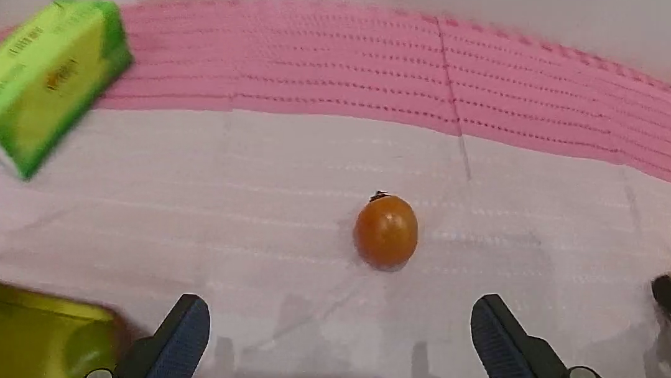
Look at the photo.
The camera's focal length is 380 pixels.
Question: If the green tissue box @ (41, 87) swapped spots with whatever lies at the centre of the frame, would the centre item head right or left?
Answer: left

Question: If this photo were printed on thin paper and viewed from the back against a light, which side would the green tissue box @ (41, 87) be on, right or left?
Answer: right

